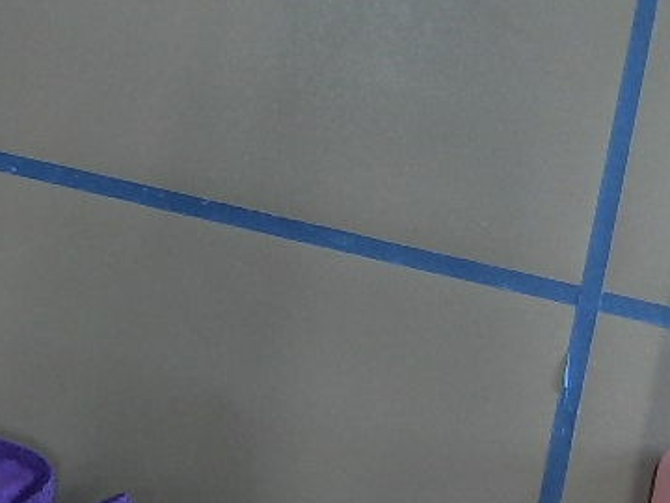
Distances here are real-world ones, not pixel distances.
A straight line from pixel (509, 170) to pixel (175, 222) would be 0.166 m long.
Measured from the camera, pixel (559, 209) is 0.430 m away.
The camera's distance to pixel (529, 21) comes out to 0.442 m.
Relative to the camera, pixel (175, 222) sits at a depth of 0.419 m.
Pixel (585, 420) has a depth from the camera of 0.417 m.
